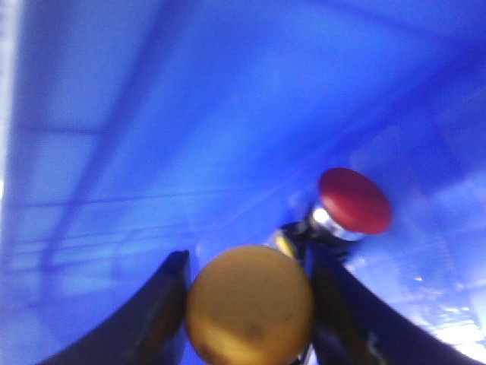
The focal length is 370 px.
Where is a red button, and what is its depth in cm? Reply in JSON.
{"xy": [351, 198], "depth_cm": 17.0}
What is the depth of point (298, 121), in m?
0.174
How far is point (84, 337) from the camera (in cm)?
7.2
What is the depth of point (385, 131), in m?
0.187
